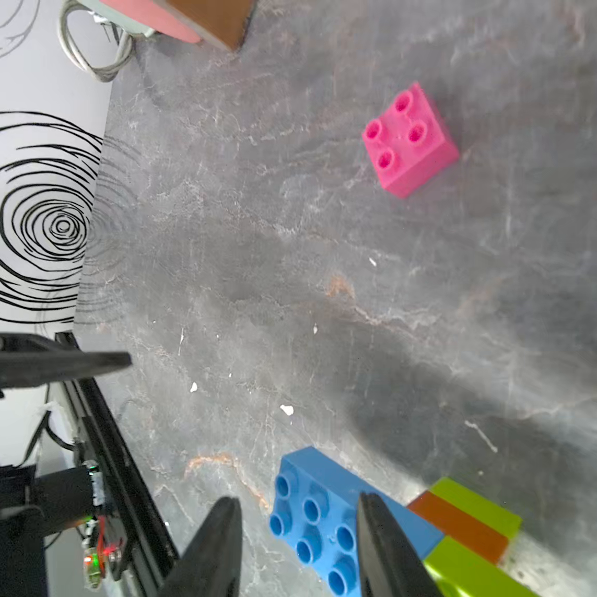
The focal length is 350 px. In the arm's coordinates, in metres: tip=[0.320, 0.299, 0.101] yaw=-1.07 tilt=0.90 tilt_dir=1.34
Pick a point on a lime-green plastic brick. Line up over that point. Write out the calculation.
Lime-green plastic brick: at (480, 507)
Going straight down, the gripper lands at: (437, 444)
Gap right in the picture ≈ 0.020 m
Gap up in the picture ≈ -0.017 m
Picture right, in the arm's axes = (cos(yaw), sin(yaw)) = (cos(-1.07), sin(-1.07)) = (0.480, -0.877)
Picture up, in the arm's axes = (-sin(yaw), cos(yaw)) = (0.877, 0.480)
Move = gap right × picture right + gap up × picture up = 0.020 × (0.480, -0.877) + (-0.017) × (0.877, 0.480) = (-0.005, -0.026) m
Goal = tip + move = (0.320, 0.299) + (-0.005, -0.026) = (0.315, 0.273) m
Length of the move = √((-0.005)² + (-0.026)²) = 0.026 m
Lined up to begin with (within 0.02 m)? 0.026 ≥ 0.02, so no
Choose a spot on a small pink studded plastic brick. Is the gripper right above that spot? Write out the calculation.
Small pink studded plastic brick: at (407, 140)
Going straight down, the gripper lands at: (437, 444)
Gap right in the picture ≈ 0.002 m
Gap up in the picture ≈ 0.124 m
Picture right, in the arm's axes = (cos(yaw), sin(yaw)) = (cos(-1.07), sin(-1.07)) = (0.480, -0.877)
Picture up, in the arm's axes = (-sin(yaw), cos(yaw)) = (0.877, 0.480)
Move = gap right × picture right + gap up × picture up = 0.002 × (0.480, -0.877) + 0.124 × (0.877, 0.480) = (0.110, 0.058) m
Goal = tip + move = (0.320, 0.299) + (0.110, 0.058) = (0.430, 0.357) m
Length of the move = √(0.110² + 0.058²) = 0.124 m
Lined up (within 0.02 m)? 0.124 ≥ 0.02, so no
